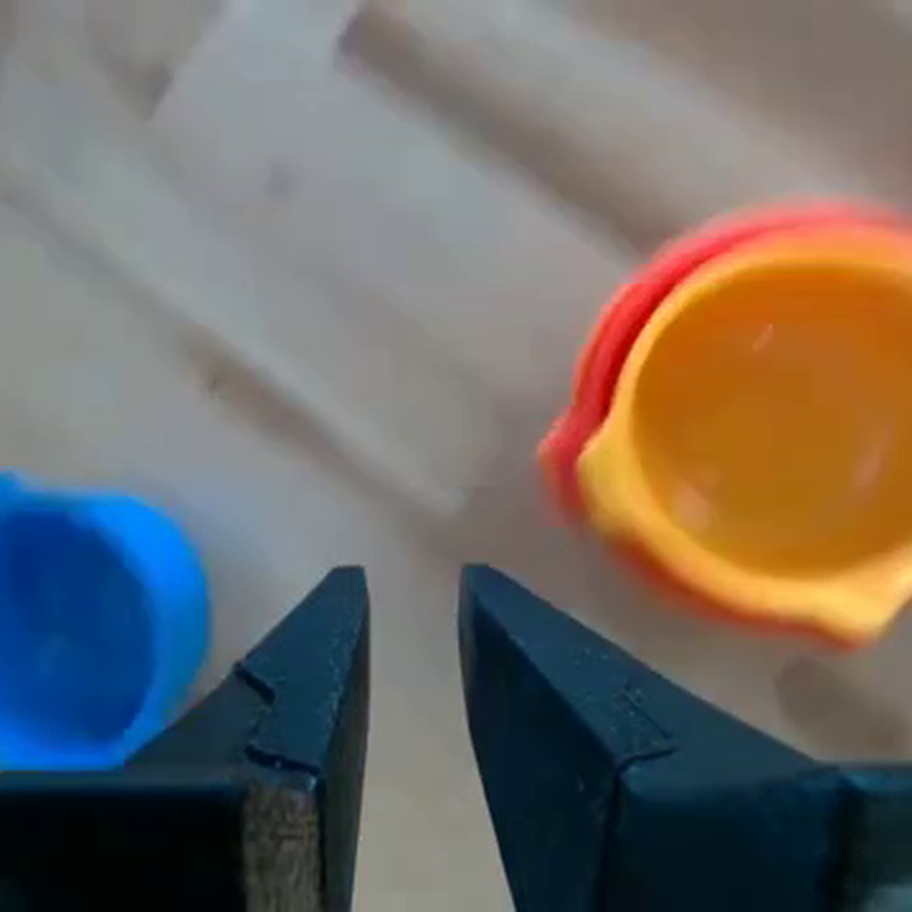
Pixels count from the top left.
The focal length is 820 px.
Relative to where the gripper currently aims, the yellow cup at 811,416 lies 9 centimetres right and 0 centimetres up.
